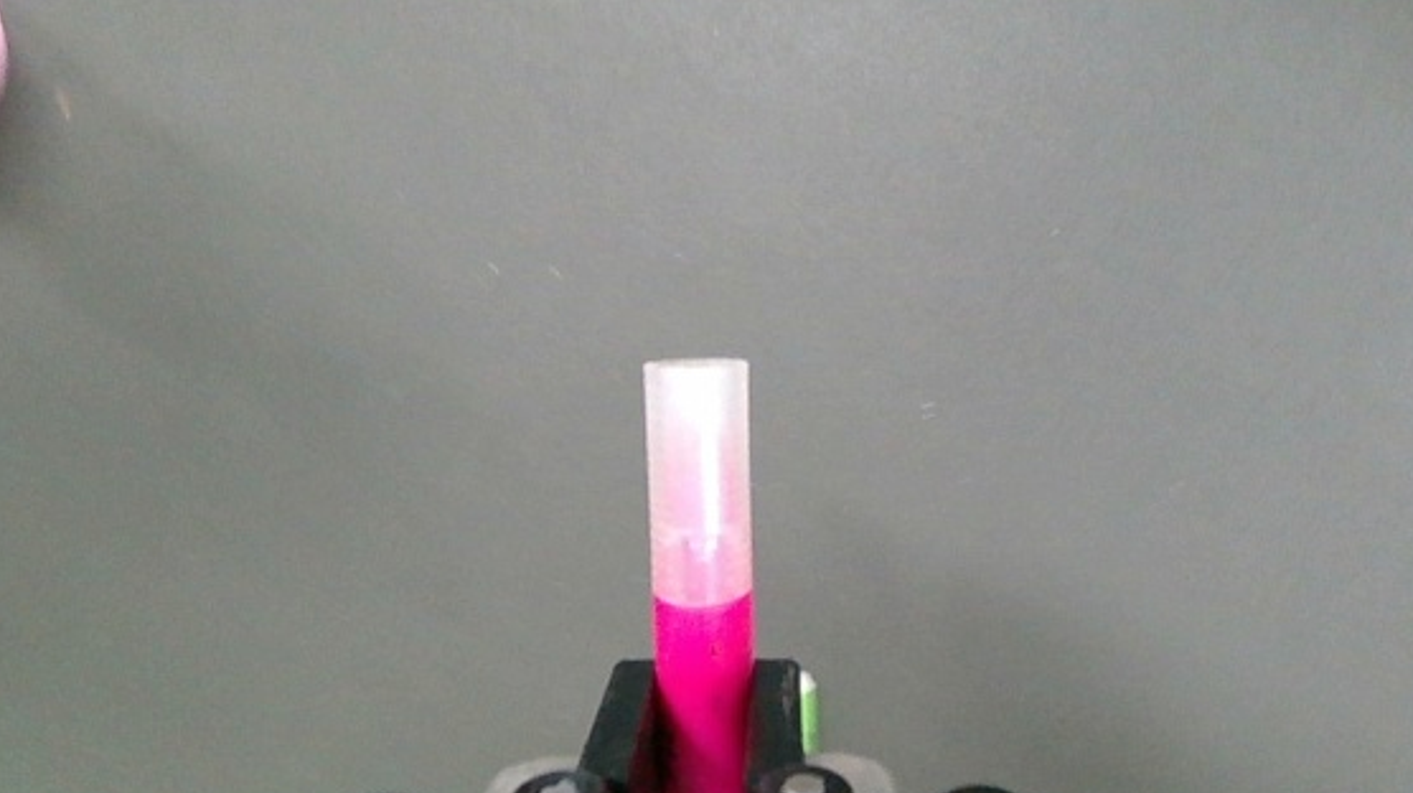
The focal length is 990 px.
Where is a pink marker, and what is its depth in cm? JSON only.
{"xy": [697, 418], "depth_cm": 14.0}
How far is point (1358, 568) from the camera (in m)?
0.377
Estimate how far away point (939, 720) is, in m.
0.410
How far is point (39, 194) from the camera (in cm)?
43.5
